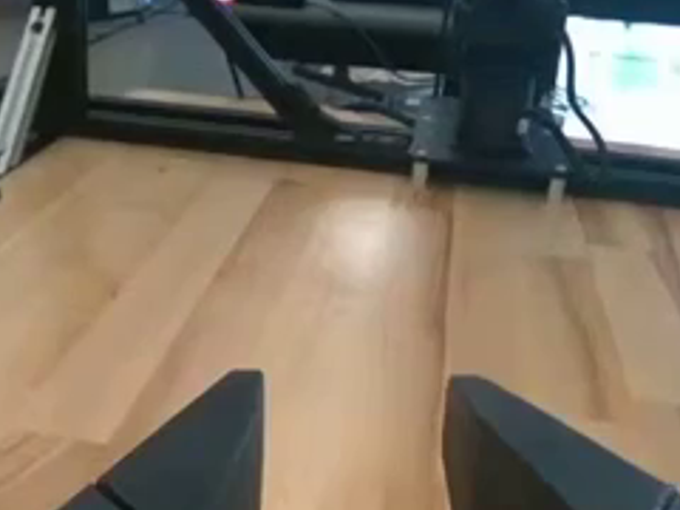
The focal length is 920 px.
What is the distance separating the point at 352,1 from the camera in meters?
1.176

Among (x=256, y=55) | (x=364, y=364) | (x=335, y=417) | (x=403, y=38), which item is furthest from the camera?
(x=403, y=38)

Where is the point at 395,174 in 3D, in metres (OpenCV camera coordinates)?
(0.043, -0.066, 0.752)

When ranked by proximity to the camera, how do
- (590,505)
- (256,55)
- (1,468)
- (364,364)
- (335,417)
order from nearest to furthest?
(590,505) < (1,468) < (335,417) < (364,364) < (256,55)

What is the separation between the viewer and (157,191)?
672mm

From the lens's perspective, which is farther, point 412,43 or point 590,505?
point 412,43

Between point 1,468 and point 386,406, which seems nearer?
point 1,468

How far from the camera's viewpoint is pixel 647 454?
417 mm

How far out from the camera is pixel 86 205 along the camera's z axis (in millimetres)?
636

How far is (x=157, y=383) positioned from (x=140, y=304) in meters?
0.086

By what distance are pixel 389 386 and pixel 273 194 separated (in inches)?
10.64

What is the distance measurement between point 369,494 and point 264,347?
0.125 metres

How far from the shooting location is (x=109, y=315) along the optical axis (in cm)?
49.0

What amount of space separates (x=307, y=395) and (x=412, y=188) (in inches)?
12.58

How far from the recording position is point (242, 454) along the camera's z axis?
0.273ft

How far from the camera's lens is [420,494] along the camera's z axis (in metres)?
0.376

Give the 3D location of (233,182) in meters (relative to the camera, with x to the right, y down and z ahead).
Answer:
(-0.083, -0.056, 0.705)

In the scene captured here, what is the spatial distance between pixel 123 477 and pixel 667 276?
57.7 centimetres

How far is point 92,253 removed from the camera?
0.562 meters

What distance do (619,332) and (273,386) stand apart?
0.208 m

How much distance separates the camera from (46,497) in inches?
13.83

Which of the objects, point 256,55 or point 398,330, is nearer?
point 398,330

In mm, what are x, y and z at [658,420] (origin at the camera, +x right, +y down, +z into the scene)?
(151, 79, 445)
